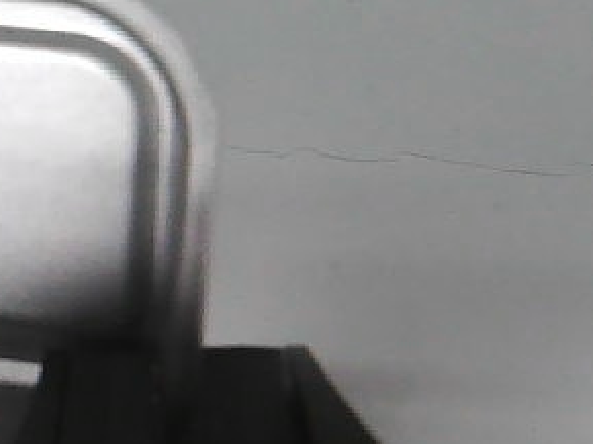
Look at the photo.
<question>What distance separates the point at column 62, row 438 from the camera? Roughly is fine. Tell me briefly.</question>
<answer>4 inches from the camera.</answer>
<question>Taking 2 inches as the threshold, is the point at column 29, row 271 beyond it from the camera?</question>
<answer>Yes.</answer>
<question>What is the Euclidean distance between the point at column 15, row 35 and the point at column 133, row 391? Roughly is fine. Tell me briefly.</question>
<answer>About 2 inches.</answer>
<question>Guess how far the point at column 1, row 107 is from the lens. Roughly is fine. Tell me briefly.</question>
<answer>Maybe 5 inches.</answer>
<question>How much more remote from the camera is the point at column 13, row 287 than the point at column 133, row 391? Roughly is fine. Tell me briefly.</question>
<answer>The point at column 13, row 287 is farther by 1 inch.</answer>
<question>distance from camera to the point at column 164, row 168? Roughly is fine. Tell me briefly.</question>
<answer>Close to 5 inches.</answer>
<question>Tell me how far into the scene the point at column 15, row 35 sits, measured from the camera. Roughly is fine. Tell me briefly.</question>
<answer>The camera is 5 inches from the point at column 15, row 35.</answer>
